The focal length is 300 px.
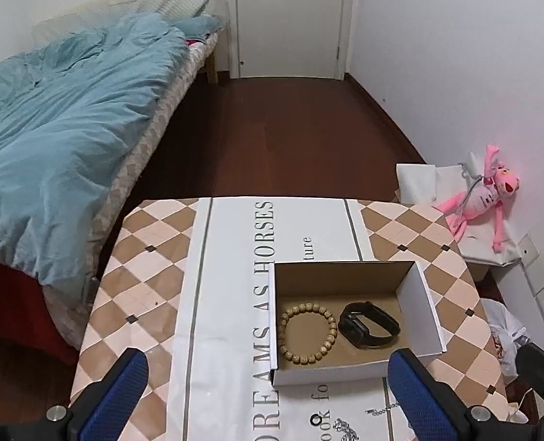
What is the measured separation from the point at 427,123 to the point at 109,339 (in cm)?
145.1

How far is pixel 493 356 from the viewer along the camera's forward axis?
29.5 centimetres

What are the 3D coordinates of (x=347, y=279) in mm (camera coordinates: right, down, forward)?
(91, 69, 343)

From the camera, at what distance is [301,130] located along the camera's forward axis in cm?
159.9

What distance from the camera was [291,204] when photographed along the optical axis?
491mm

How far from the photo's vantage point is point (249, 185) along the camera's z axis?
1.25 meters

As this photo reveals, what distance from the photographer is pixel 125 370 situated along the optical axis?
3.35 inches

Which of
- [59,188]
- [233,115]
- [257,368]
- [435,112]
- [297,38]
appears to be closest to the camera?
[257,368]

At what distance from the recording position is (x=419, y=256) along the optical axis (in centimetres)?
42.0

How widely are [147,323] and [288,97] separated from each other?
191.5 centimetres

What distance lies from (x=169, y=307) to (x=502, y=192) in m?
0.92

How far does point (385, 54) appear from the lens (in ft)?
5.02

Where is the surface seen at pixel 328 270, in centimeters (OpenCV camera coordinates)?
(6.4, 5.6, 33.0)

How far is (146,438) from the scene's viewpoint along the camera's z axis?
0.763ft

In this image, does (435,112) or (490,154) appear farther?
(435,112)

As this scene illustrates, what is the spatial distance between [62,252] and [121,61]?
85.9 cm

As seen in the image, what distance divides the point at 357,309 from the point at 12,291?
57.4cm

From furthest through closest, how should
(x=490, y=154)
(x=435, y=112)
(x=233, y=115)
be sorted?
1. (x=233, y=115)
2. (x=435, y=112)
3. (x=490, y=154)

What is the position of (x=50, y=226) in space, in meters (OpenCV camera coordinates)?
(-0.311, -0.004, 0.336)

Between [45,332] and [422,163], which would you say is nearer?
[45,332]

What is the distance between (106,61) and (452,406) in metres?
1.36

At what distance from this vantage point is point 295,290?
1.165 feet

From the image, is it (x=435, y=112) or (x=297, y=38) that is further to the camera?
(x=297, y=38)
